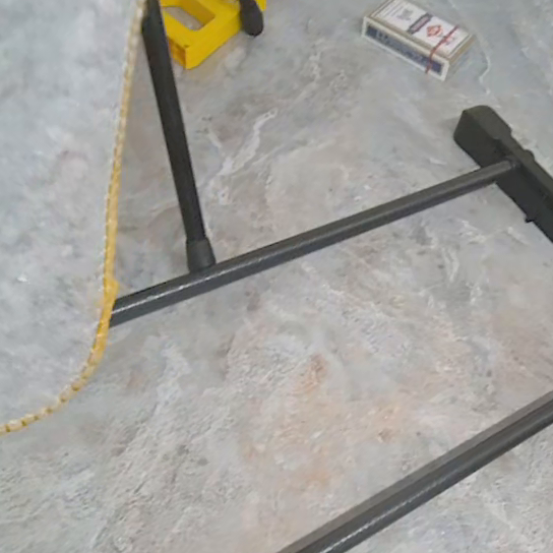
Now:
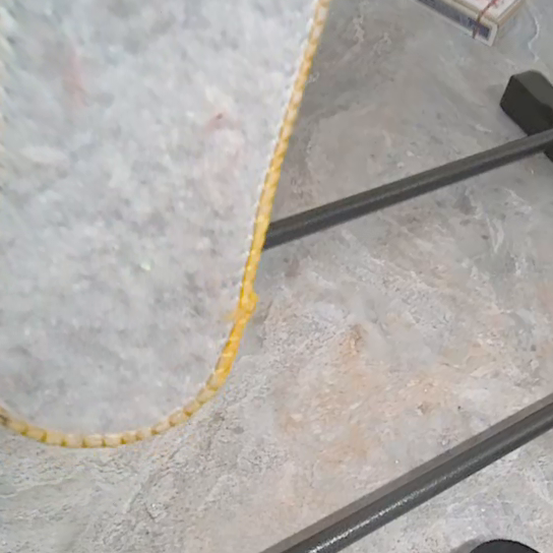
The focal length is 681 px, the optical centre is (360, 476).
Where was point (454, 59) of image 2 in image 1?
[408, 94]
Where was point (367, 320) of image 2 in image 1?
[327, 351]
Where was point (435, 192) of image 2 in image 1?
[392, 224]
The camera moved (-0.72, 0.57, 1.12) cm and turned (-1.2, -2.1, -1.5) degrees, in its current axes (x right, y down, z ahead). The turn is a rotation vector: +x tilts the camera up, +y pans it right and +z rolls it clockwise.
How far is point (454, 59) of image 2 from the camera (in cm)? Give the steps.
In image 1: (408, 94)
Lens distortion: small, but non-square pixels can throw off triangulation
Estimated depth ≈ 57.4 cm
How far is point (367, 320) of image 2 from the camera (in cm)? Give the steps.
In image 1: (327, 351)
Lens distortion: small, but non-square pixels can throw off triangulation
Estimated depth ≈ 41.4 cm
